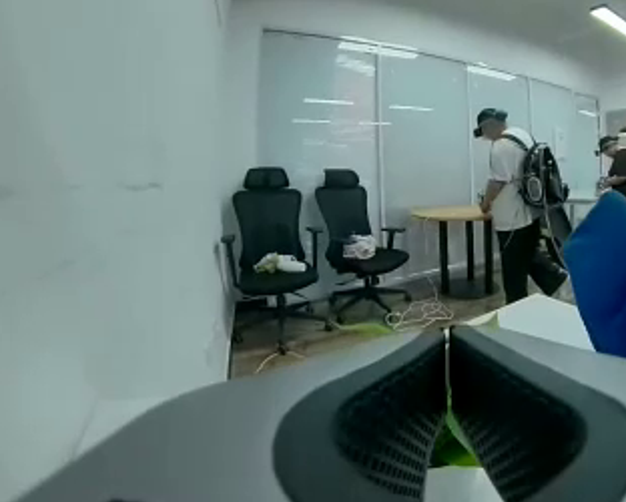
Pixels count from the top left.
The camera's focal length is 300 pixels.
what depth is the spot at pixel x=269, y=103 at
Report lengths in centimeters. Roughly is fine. About 247 cm.
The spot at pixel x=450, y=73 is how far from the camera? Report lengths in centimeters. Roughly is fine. About 264 cm.
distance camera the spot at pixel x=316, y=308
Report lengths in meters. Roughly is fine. About 2.65 m.
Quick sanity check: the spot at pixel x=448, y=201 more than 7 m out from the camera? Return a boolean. False
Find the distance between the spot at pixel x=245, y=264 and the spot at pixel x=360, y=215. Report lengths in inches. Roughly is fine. About 39 in.
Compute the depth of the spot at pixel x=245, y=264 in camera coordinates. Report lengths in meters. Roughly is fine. About 2.41 m.
